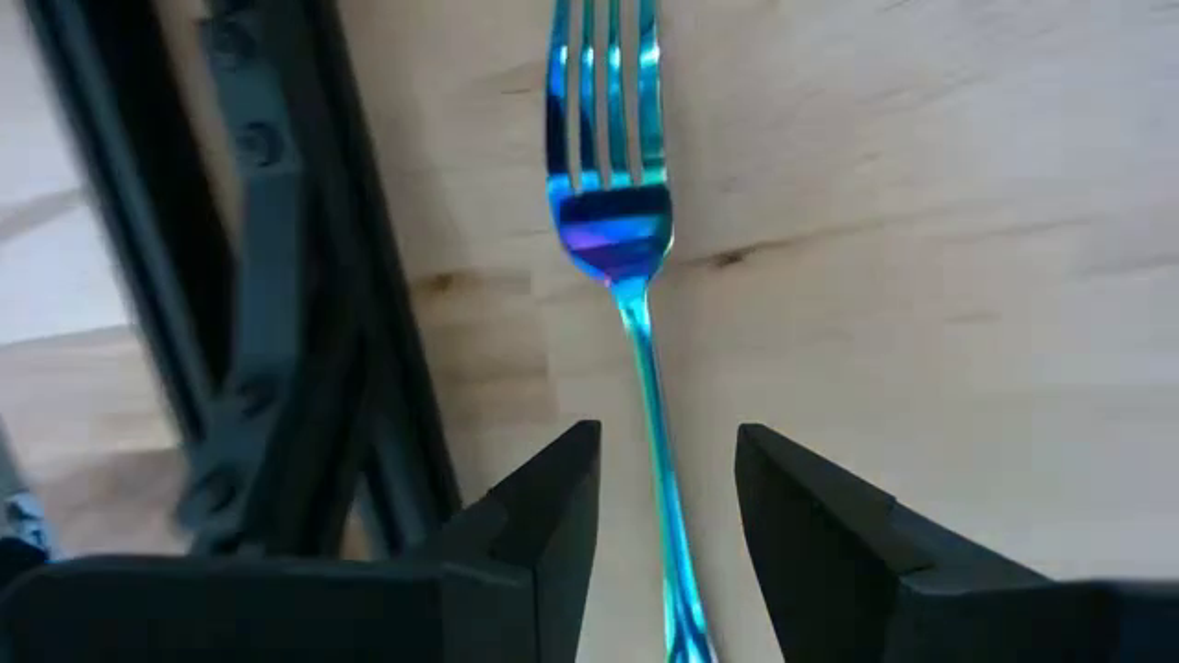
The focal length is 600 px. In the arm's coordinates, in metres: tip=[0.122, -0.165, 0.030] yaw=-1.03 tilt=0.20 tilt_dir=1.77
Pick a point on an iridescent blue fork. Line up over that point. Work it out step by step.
Iridescent blue fork: at (618, 221)
Where the gripper would land: (666, 374)
Offset right in the image: about -0.012 m
Offset up in the image: about 0.036 m
Image right, in the arm's axes = (cos(yaw), sin(yaw)) = (cos(-1.03), sin(-1.03)) = (0.515, -0.857)
Image up, in the arm's axes = (-sin(yaw), cos(yaw)) = (0.857, 0.515)
Move = offset right * image right + offset up * image up = -0.012 * (0.515, -0.857) + 0.036 * (0.857, 0.515) = (0.025, 0.029) m
Goal = tip + move = (0.122, -0.165) + (0.025, 0.029) = (0.147, -0.136) m
Distance to move = sqrt(0.025^2 + 0.029^2) = 0.038 m
Already lined up (within 0.02 m)? 0.038 >= 0.02, so no
